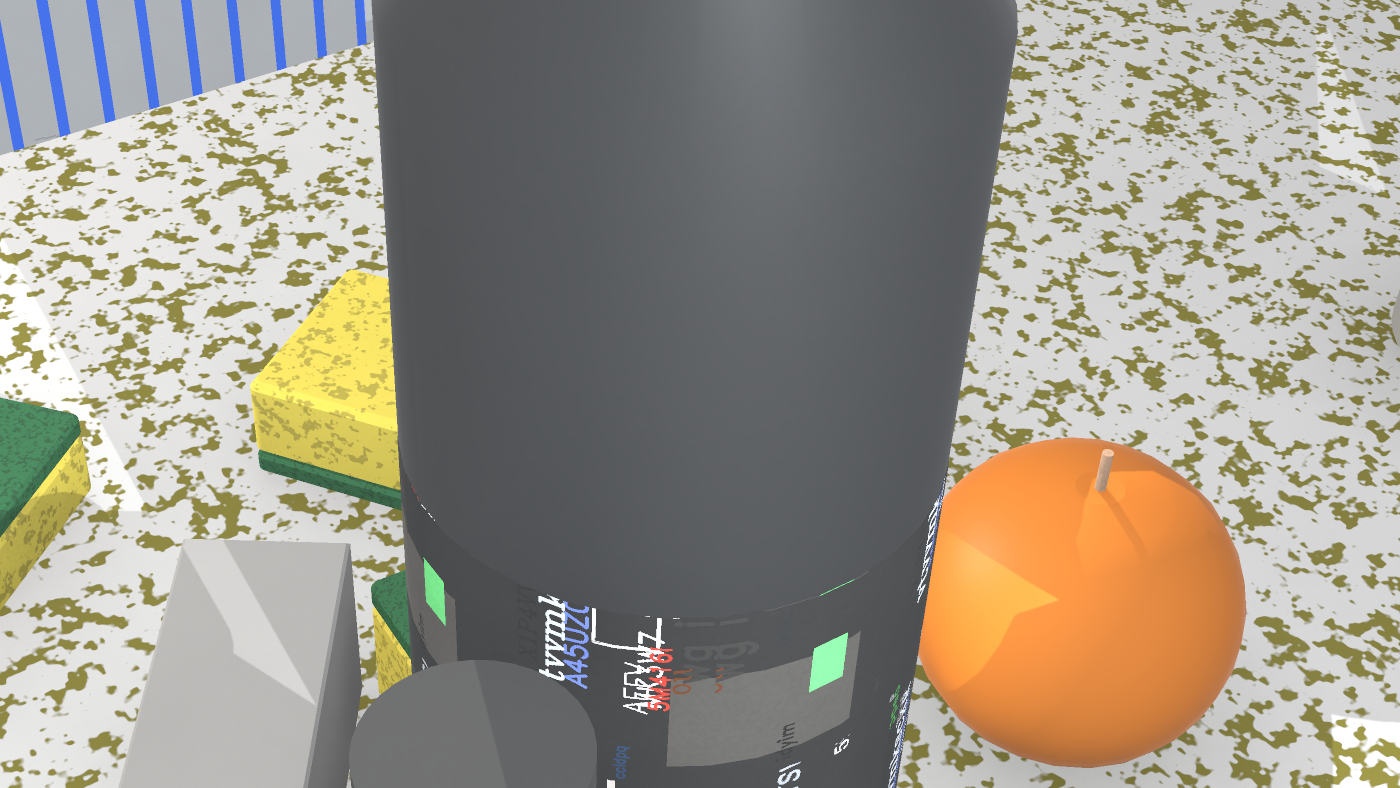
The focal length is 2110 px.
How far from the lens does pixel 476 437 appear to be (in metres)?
0.296

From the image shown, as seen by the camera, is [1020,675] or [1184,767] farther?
[1184,767]

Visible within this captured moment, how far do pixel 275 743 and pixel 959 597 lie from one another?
148 mm

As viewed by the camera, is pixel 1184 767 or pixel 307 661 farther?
pixel 1184 767

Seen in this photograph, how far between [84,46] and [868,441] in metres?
0.555

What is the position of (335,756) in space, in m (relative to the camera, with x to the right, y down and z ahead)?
(-0.078, 0.078, 0.453)

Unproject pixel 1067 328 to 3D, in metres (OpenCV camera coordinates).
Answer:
(0.108, -0.019, 0.616)

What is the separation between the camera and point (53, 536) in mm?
527

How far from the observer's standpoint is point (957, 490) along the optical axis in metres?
0.475

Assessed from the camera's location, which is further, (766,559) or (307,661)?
(307,661)

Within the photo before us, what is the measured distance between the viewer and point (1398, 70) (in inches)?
29.12

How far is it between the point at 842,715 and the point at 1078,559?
0.130 m

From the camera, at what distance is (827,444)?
0.948 ft

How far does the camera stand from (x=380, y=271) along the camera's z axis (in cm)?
62.2

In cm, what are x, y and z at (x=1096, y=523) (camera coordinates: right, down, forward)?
(8.5, 2.8, 45.1)

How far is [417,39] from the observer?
0.268 metres

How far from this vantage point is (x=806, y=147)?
0.840 ft

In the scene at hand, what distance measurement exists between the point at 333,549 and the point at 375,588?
1.4cm

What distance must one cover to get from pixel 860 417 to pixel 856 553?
0.027 metres

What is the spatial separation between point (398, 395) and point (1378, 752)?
0.283 m

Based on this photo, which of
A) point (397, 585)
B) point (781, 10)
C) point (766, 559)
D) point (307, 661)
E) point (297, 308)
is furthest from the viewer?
point (297, 308)

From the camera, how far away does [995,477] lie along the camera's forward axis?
46.8 cm

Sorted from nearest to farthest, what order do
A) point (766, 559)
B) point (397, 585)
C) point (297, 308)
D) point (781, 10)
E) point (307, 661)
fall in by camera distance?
point (781, 10), point (766, 559), point (307, 661), point (397, 585), point (297, 308)
